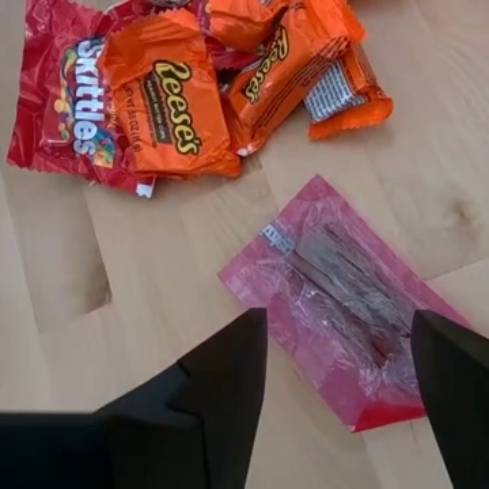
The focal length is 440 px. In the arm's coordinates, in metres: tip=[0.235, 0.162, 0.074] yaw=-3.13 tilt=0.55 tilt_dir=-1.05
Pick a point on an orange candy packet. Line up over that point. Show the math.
Orange candy packet: at (318, 27)
Going straight down, the gripper lands at: (383, 311)
Gap right in the picture ≈ -0.021 m
Gap up in the picture ≈ 0.116 m
Picture right, in the arm's axes = (cos(yaw), sin(yaw)) = (cos(-3.13), sin(-3.13)) = (-1.000, -0.012)
Picture up, in the arm's axes = (-sin(yaw), cos(yaw)) = (0.012, -1.000)
Move = gap right × picture right + gap up × picture up = -0.021 × (-1.000, -0.012) + 0.116 × (0.012, -1.000) = (0.022, -0.116) m
Target = tip + move = (0.235, 0.162) + (0.022, -0.116) = (0.257, 0.046) m
Length of the move = √(0.022² + (-0.116)²) = 0.118 m
Lined up before moving (within 0.02 m)? 0.118 ≥ 0.02, so no
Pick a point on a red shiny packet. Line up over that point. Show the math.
Red shiny packet: at (71, 141)
Going straight down, the gripper lands at: (383, 311)
Gap right in the picture ≈ -0.148 m
Gap up in the picture ≈ 0.083 m
Picture right, in the arm's axes = (cos(yaw), sin(yaw)) = (cos(-3.13), sin(-3.13)) = (-1.000, -0.012)
Picture up, in the arm's axes = (-sin(yaw), cos(yaw)) = (0.012, -1.000)
Move = gap right × picture right + gap up × picture up = -0.148 × (-1.000, -0.012) + 0.083 × (0.012, -1.000) = (0.149, -0.081) m
Target = tip + move = (0.235, 0.162) + (0.149, -0.081) = (0.384, 0.081) m
Length of the move = √(0.149² + (-0.081)²) = 0.170 m
Lined up before moving (within 0.02 m)? 0.170 ≥ 0.02, so no
